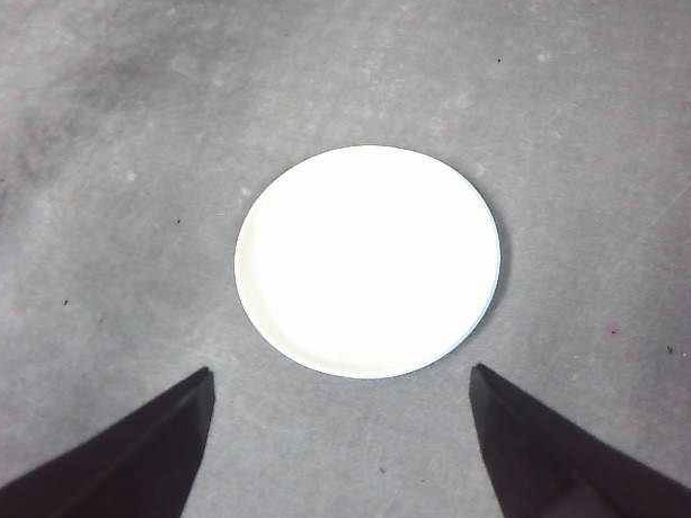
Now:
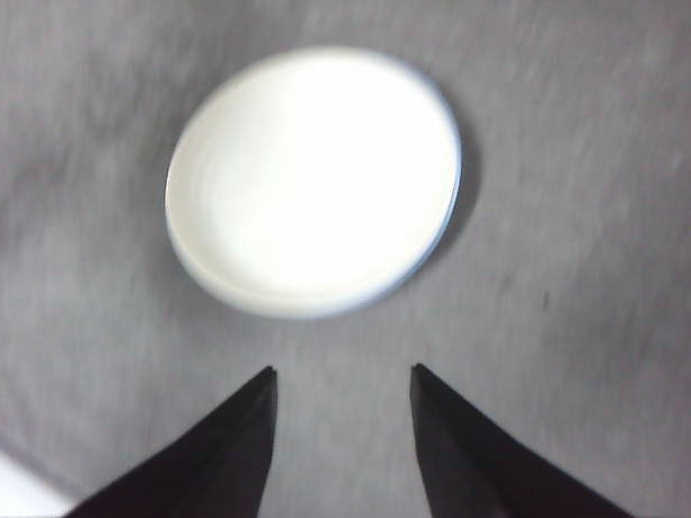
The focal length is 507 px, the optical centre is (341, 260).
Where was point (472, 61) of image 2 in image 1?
[339, 112]
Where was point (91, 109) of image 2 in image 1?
[25, 163]
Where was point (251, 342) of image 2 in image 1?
[174, 334]
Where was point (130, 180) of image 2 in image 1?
[62, 217]
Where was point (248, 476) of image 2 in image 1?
on the gripper
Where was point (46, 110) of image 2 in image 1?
out of view
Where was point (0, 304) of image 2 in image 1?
out of view
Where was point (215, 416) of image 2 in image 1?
on the gripper
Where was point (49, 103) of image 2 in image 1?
out of view
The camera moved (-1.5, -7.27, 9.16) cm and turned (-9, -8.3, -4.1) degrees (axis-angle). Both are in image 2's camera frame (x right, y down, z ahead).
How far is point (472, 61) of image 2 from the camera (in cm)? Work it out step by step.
Same point in image 1: (339, 112)
Lens distortion: small
Without the rotation = (339, 112) rotated by (9, 8.3, 4.1) degrees = (430, 21)
Parallax in x = 430 − 472 = -42 px
Pixels from centre = 430 − 341 = 89 px
Depth = (focal length × move right − pixels from centre × move ahead) / parallax = (507 × (-1.5) − 89 × 9.16) / (-42) = (-760.5 − 815.24) / (-42) = -1575.74 / (-42) = 37.5 cm
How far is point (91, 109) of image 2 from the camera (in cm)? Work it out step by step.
Same point in image 1: (25, 163)
Lens distortion: small
Without the rotation = (25, 163) rotated by (9, 8.3, 4.1) degrees = (118, 68)
Parallax in y = 68 − 109 = -41 px
Pixels from centre = 68 − 260 = -192 px
Depth = (focal length × move down − pixels from centre × move ahead) / parallax = (507 × (-7.27) − (-192) × 9.16) / (-41) = (-3685.89 − (-1758.72)) / (-41) = -1927.17 / (-41) = 47.0 cm
